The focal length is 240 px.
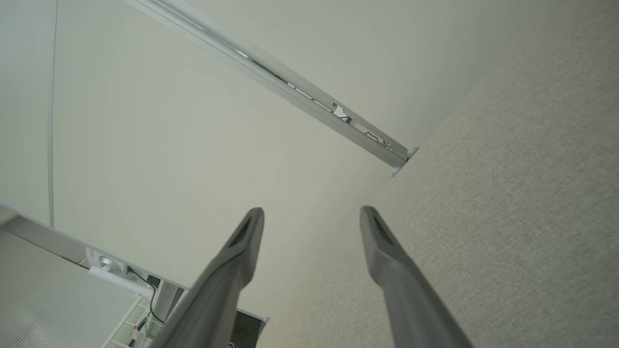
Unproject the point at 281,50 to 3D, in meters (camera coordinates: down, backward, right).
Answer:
(-0.361, -0.599, -0.068)

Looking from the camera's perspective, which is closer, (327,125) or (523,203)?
(523,203)

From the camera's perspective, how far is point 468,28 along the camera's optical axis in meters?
0.532

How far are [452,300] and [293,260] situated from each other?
2.617 feet

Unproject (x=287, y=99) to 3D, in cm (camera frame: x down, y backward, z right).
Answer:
(-25.9, -65.4, -5.6)

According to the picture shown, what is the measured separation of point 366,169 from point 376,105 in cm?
18.9

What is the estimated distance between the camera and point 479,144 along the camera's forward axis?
272mm

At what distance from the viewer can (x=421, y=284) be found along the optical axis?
6.9cm

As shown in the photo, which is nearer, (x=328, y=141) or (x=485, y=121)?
(x=485, y=121)

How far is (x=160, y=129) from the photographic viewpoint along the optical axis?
732 millimetres

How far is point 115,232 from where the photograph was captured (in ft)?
3.201

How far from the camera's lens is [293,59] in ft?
1.988

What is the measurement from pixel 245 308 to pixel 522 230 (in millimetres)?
1200

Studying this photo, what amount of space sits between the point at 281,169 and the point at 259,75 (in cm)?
27.4

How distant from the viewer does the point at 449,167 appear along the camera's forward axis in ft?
0.980

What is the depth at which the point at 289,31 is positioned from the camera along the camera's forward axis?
575 millimetres

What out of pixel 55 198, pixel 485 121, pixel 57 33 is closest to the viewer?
pixel 485 121

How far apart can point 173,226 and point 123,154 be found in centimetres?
31.0

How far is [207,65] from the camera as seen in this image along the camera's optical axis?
62.7cm

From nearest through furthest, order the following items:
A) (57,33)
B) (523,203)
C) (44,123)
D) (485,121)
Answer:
(523,203), (485,121), (57,33), (44,123)

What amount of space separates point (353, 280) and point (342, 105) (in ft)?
1.558

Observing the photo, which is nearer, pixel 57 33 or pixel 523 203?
pixel 523 203

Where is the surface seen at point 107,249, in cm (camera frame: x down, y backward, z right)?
(24.7, -103.1, -88.6)
